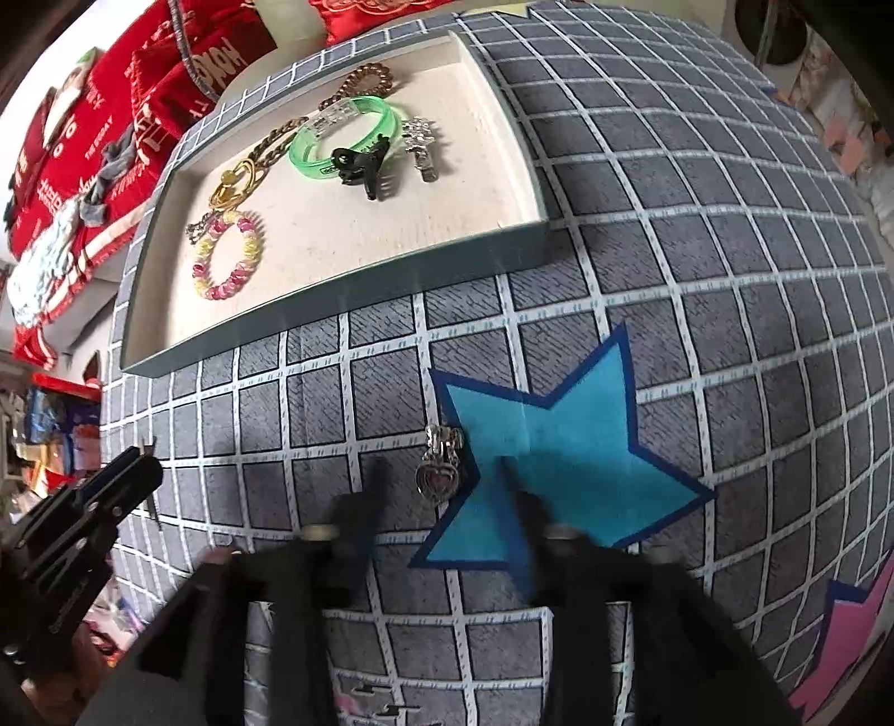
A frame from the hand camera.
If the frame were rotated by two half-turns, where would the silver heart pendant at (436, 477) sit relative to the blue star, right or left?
left

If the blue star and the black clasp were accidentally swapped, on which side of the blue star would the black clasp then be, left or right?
right

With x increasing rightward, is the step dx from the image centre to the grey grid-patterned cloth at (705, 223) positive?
yes

